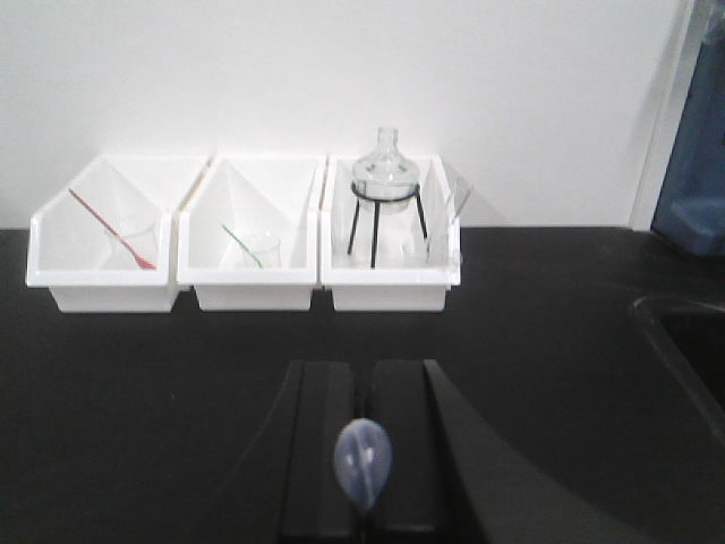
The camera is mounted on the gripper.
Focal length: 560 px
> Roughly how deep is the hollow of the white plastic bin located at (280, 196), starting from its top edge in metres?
0.105 m
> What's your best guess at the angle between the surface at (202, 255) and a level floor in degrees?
84 degrees
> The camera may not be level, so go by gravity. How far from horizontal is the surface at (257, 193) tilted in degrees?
78 degrees
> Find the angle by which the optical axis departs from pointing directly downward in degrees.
58 degrees
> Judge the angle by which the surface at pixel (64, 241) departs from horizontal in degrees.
75 degrees
